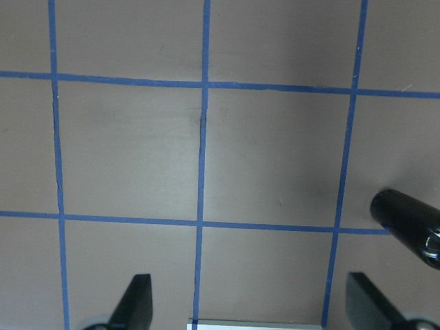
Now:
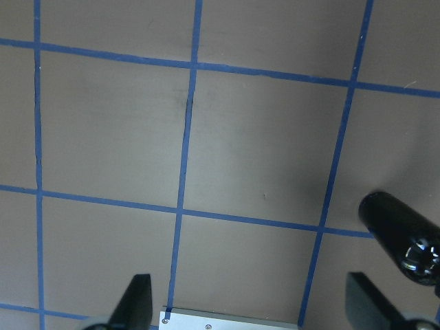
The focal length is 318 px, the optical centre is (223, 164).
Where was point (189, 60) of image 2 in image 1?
[200, 80]
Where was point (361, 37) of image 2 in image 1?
[358, 48]
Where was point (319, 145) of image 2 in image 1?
[328, 150]
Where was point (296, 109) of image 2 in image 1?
[304, 118]
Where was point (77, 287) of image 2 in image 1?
[102, 307]
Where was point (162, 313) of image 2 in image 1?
[189, 325]
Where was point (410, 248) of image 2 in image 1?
[428, 238]
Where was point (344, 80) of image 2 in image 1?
[345, 88]
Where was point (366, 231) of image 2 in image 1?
[380, 228]
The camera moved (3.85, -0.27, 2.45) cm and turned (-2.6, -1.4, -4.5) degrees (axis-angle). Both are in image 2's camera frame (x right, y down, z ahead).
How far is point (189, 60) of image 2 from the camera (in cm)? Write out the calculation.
Same point in image 1: (200, 80)
Lens distortion: small
Without the rotation = (200, 80) rotated by (2.6, 1.4, 4.5) degrees = (215, 63)
Disparity in x = 215 − 189 = 26 px
Pixels from centre = 215 − 223 = -8 px
Depth = (focal length × move right − pixels from centre × move ahead) / disparity = (318 × 3.85 − (-8) × 2.45) / 26 = (1224.3 − (-19.6)) / 26 = 1243.9 / 26 = 47.8 cm
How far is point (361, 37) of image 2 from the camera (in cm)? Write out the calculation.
Same point in image 1: (358, 48)
Lens distortion: small
Without the rotation = (358, 48) rotated by (2.6, 1.4, 4.5) degrees = (379, 42)
Disparity in x = 379 − 361 = 18 px
Pixels from centre = 379 − 223 = 156 px
Depth = (focal length × move right − pixels from centre × move ahead) / disparity = (318 × 3.85 − 156 × 2.45) / 18 = (1224.3 − 382.2) / 18 = 842.1 / 18 = 46.8 cm
